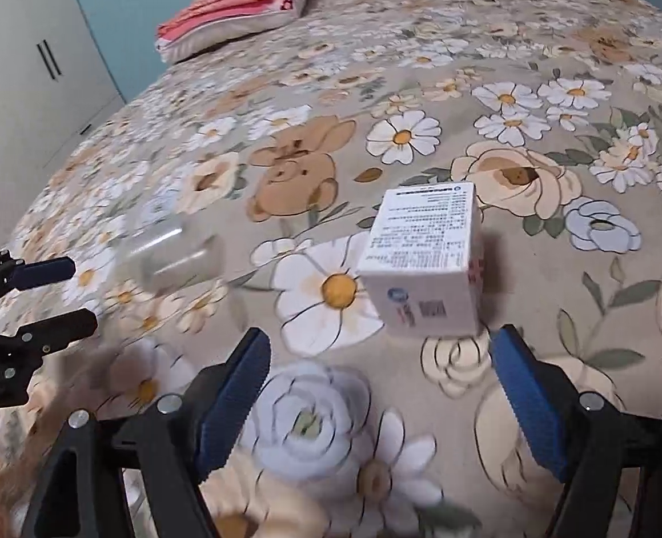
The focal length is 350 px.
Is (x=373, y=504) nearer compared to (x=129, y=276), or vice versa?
(x=373, y=504)

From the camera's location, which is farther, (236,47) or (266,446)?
(236,47)

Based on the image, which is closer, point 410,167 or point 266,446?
point 266,446

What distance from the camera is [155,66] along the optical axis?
65.09 inches

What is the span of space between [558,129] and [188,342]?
0.313m

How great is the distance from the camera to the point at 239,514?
127 millimetres

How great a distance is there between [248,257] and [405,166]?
129mm

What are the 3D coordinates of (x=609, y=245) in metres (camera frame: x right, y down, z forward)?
(0.148, -0.010, 0.144)

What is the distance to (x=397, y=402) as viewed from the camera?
142 millimetres

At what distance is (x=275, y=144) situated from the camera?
0.329m

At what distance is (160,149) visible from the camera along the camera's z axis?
0.491m

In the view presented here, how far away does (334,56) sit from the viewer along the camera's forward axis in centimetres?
52.2

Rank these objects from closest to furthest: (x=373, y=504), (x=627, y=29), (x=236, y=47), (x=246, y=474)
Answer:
(x=373, y=504)
(x=246, y=474)
(x=627, y=29)
(x=236, y=47)

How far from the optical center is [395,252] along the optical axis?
13.3cm

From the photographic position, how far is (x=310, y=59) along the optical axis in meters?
0.556

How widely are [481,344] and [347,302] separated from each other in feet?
0.238

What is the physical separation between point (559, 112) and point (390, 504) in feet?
1.033

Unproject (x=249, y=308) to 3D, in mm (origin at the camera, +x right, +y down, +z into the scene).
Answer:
(-49, 23, 204)

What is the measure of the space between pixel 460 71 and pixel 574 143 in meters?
0.197

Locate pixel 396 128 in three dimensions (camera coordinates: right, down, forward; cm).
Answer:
(5.5, -12.3, 28.3)

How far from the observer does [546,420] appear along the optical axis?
0.067 metres

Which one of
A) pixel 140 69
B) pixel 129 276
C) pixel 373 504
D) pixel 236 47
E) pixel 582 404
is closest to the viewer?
pixel 582 404

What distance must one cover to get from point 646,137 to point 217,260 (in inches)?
14.00
